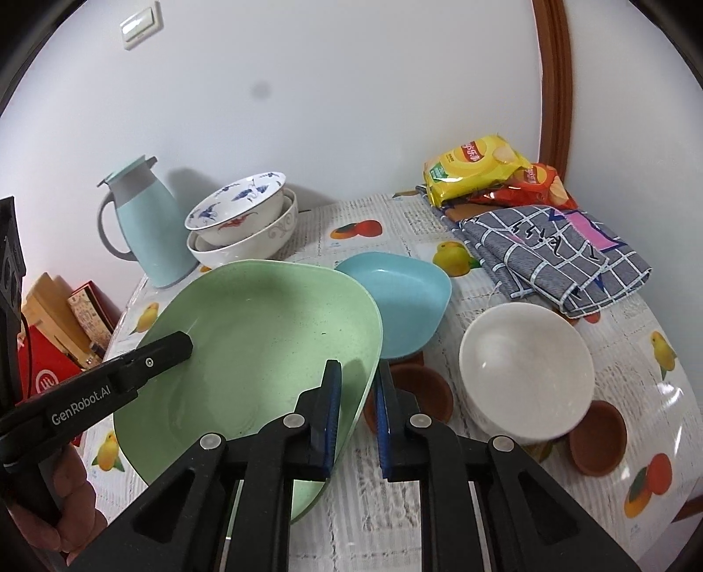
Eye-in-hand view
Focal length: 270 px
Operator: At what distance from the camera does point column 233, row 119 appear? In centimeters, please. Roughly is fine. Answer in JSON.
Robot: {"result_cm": 37}
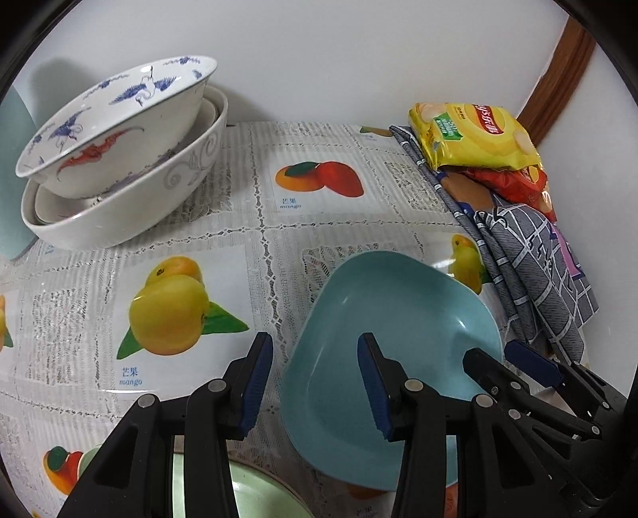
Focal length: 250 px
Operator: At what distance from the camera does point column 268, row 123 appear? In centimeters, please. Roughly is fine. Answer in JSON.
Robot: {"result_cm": 26}
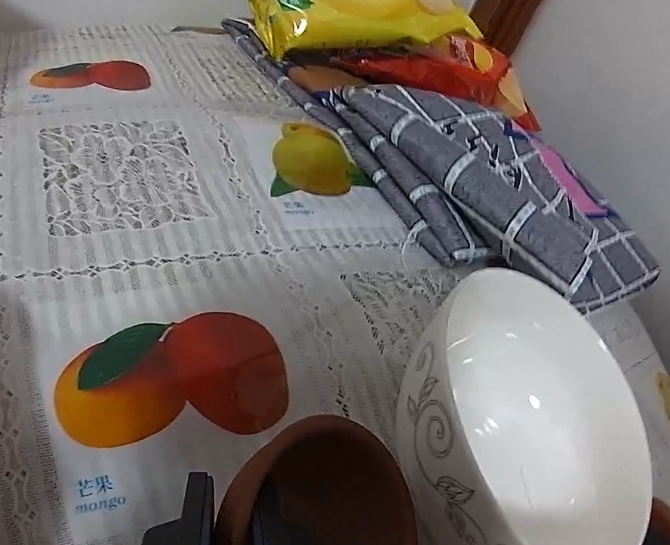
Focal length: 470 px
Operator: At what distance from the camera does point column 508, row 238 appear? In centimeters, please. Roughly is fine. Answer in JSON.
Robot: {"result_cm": 23}
